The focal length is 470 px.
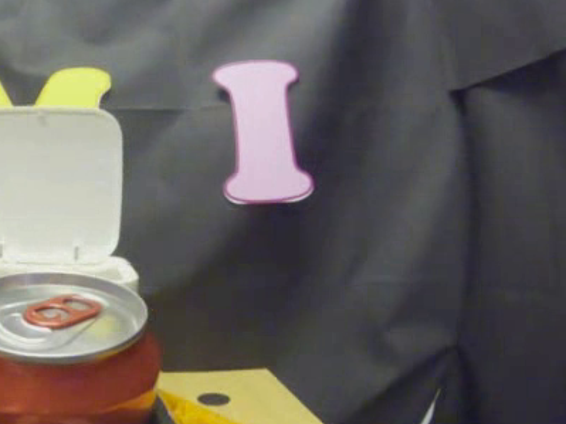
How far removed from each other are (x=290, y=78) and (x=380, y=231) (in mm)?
374

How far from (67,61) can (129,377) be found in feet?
2.822

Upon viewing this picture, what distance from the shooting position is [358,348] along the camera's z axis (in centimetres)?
89.5

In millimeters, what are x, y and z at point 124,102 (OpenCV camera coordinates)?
(-290, -236, 796)

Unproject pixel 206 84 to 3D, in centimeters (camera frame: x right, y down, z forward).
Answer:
(-13.4, -27.5, 83.6)

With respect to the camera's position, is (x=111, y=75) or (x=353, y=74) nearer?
(x=111, y=75)

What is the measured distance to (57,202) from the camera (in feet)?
1.515

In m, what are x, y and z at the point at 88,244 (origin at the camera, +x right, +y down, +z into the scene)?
(-0.219, 0.044, 0.480)

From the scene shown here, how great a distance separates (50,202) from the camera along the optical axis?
1.505ft

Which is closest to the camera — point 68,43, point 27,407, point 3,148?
point 27,407

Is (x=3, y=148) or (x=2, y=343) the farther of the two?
(x=3, y=148)

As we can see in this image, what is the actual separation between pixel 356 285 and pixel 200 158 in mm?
416

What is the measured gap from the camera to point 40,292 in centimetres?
10.8

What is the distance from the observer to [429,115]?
925mm

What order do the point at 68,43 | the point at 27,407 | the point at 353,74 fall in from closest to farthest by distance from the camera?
1. the point at 27,407
2. the point at 68,43
3. the point at 353,74

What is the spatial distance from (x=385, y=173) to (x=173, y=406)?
831mm

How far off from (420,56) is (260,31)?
0.368m

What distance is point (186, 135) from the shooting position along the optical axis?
2.683ft

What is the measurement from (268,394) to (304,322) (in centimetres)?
17.8

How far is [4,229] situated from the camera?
43.8 cm

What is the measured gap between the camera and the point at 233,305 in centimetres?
84.2

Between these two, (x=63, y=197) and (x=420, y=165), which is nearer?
(x=63, y=197)

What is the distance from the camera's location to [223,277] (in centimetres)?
83.3
